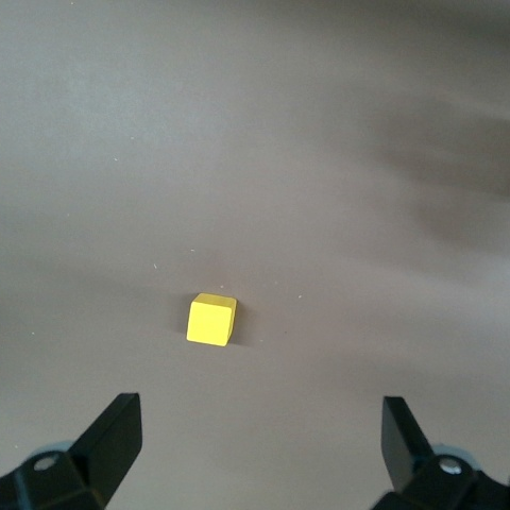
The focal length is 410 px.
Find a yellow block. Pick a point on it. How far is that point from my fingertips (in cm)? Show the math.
Where the fingertips would meet: at (265, 406), depth: about 16.4 cm
Yellow block: at (213, 312), depth: about 49.6 cm
Forward = object depth - fingertip depth = 49.6 - 16.4 = 33.2 cm
Right of the fingertips: about -8.5 cm
Down from the fingertips: about 0.8 cm
Straight-line distance = sqrt(forward^2 + right^2 + down^2) = sqrt(33.2^2 + (-8.5)^2 + 0.8^2) = 34.3 cm
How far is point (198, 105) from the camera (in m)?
0.51
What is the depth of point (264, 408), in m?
0.57
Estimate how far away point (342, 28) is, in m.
0.49
